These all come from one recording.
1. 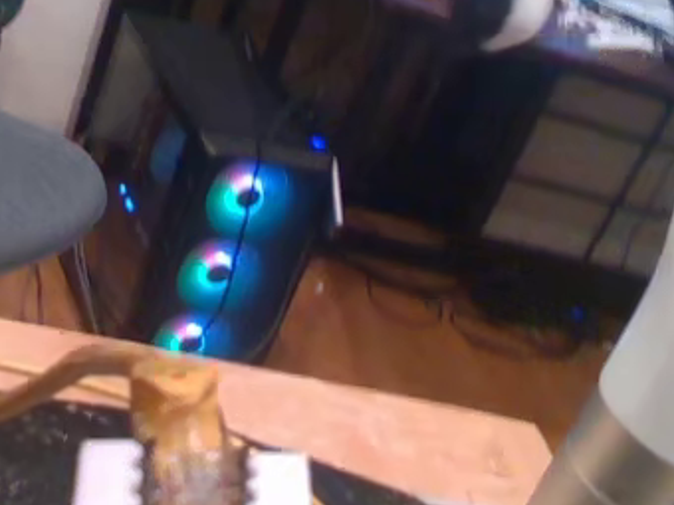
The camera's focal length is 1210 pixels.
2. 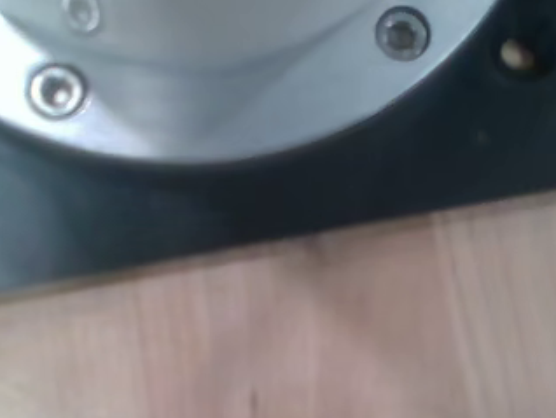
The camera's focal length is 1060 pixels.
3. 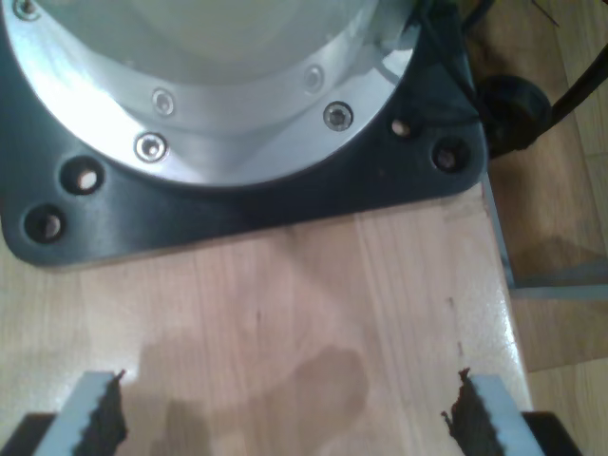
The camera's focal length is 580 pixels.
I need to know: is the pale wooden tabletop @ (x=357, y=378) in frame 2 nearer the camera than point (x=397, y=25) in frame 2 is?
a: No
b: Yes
a

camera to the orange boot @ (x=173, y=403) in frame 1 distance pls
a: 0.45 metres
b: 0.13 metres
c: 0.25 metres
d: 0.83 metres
b

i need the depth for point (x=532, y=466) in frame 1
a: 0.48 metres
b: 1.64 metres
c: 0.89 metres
c

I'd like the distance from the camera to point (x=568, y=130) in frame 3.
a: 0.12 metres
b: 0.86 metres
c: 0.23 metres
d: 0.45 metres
b

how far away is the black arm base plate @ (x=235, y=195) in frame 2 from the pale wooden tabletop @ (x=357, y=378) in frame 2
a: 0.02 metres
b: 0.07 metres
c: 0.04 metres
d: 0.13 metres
c

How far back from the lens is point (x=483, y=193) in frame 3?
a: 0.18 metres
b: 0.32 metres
a

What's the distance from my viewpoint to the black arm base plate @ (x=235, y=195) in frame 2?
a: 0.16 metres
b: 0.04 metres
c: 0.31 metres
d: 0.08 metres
a

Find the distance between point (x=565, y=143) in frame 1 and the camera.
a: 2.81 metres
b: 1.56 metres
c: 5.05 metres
a

